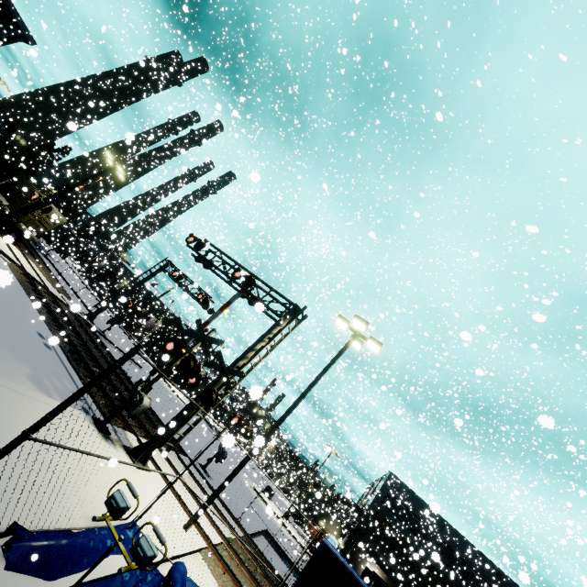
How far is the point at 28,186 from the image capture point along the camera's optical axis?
25.1 metres

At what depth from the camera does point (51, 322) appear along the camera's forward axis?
16.2 m

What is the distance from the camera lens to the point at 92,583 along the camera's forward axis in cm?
511

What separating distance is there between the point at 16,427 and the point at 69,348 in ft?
33.4

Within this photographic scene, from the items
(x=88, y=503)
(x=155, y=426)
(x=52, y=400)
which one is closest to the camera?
(x=88, y=503)

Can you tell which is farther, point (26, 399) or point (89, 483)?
point (26, 399)

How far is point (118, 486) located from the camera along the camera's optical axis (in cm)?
826

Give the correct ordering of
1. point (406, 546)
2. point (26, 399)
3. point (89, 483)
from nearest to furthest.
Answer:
point (89, 483) → point (26, 399) → point (406, 546)

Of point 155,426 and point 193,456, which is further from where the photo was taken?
point 193,456

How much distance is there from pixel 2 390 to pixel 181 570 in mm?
6041

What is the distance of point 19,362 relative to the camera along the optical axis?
378 inches

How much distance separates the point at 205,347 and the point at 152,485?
5.03 metres

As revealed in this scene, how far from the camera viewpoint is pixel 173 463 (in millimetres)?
14562

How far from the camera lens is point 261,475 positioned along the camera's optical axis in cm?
6994

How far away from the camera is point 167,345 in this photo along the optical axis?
1180 cm

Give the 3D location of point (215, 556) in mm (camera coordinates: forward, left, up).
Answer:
(10180, 2688, -9114)

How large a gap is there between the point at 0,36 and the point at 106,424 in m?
51.8

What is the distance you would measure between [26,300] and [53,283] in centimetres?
1057

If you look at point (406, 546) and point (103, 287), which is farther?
point (103, 287)

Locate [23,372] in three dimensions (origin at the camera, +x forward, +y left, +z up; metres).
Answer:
(9.30, 8.56, -2.52)

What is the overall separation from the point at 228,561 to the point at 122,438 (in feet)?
20.4

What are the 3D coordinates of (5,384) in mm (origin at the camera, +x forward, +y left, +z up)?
(7293, 7145, -2268)

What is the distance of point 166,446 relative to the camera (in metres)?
16.3
